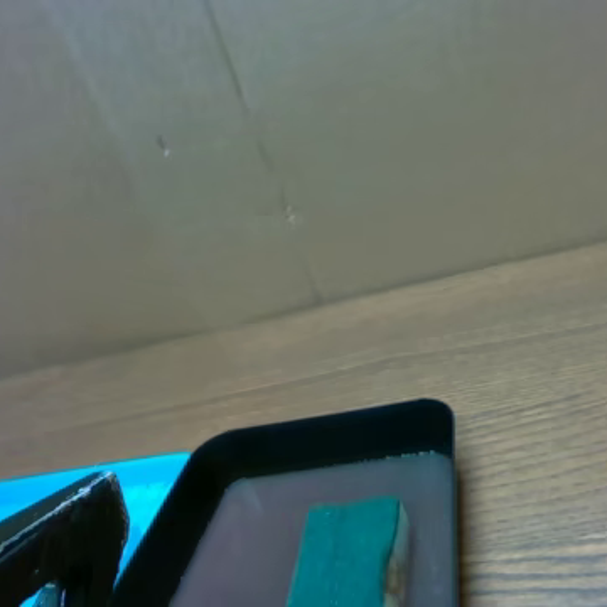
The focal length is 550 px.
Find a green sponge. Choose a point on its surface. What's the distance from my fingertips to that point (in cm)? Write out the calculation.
Where the fingertips would meet: pixel (383, 502), depth ≈ 9.5 cm
Green sponge: pixel (353, 547), depth ≈ 28.9 cm
Ahead = object depth - fingertip depth = 28.9 - 9.5 = 19.4 cm
Right of the fingertips ≈ -1.6 cm
Down from the fingertips ≈ 9.6 cm
Straight-line distance = √(ahead² + right² + down²) = √(19.4² + (-1.6)² + 9.6²) = 21.7 cm
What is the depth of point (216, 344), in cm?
63.9
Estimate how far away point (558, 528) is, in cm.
29.6
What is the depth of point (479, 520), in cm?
31.5
